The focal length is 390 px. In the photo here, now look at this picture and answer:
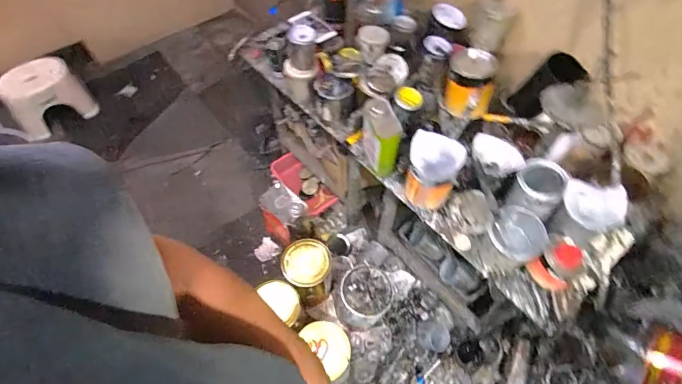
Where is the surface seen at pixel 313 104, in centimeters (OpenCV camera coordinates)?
(-8.3, -26.0, 115.8)

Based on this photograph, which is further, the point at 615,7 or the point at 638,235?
the point at 638,235

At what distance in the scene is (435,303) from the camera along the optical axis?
4.659 feet

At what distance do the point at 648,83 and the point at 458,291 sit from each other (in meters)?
0.74

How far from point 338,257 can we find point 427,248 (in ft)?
1.40

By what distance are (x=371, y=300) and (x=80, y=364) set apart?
3.607ft

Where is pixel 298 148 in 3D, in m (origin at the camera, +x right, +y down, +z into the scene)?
(-0.189, -0.192, 1.728)

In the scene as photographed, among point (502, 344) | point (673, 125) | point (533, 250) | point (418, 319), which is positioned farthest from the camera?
point (418, 319)

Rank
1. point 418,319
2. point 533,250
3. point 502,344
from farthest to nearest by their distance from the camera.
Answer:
point 418,319 → point 502,344 → point 533,250

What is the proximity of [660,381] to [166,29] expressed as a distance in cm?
270.4

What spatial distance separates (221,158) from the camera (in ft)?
6.01

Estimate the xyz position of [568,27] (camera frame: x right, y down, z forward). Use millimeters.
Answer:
(584, -422, 1003)

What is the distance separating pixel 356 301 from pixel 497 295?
0.45 m

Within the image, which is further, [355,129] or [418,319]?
[418,319]

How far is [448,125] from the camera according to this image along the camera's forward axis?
1.08 metres

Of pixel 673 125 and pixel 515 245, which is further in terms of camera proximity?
pixel 673 125

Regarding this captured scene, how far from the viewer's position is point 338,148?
1297 mm

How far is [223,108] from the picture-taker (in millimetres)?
2045

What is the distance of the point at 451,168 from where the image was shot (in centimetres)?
87.1

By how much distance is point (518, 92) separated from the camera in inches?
41.04

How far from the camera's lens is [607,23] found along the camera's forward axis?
2.905ft

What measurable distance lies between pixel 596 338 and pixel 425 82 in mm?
835

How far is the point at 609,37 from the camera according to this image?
0.90 meters
